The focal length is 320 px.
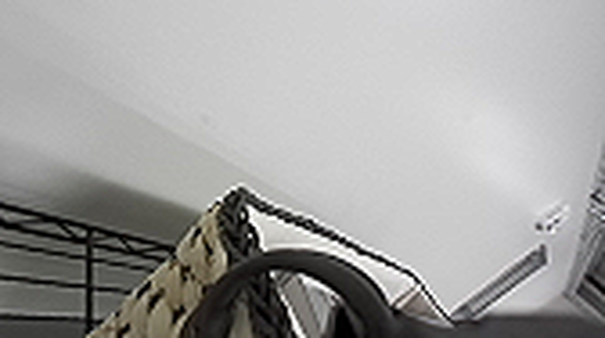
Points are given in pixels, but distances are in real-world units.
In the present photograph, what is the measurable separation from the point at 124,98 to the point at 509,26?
21.02 inches

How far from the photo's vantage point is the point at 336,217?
1.942 feet

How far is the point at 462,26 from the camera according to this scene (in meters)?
0.439

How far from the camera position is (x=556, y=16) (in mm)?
513

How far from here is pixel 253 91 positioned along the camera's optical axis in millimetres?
365

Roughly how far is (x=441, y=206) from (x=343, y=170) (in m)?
0.356

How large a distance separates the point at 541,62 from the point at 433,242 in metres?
0.484

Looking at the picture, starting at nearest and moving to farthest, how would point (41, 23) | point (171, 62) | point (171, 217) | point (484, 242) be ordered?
point (41, 23) < point (171, 62) < point (171, 217) < point (484, 242)

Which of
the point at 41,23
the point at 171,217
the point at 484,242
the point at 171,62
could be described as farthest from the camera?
the point at 484,242

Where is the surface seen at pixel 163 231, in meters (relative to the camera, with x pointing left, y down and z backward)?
(0.182, 0.073, -0.437)

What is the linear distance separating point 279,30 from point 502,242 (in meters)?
1.160

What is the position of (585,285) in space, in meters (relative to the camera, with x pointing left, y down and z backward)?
(-2.892, 1.091, -3.234)

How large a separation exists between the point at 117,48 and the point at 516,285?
216.9cm

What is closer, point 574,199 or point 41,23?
point 41,23

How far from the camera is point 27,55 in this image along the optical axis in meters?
0.255

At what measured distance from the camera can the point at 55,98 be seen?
0.284 metres

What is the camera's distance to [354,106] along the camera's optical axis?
44.3 cm

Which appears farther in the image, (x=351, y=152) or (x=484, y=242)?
(x=484, y=242)

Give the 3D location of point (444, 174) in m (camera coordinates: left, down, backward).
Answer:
(-0.301, -0.007, -0.663)

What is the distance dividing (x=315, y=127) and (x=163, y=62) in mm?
204

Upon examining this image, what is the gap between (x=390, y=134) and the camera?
20.23 inches

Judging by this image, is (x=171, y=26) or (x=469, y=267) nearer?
(x=171, y=26)

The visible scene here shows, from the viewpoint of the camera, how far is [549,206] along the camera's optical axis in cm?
111.3
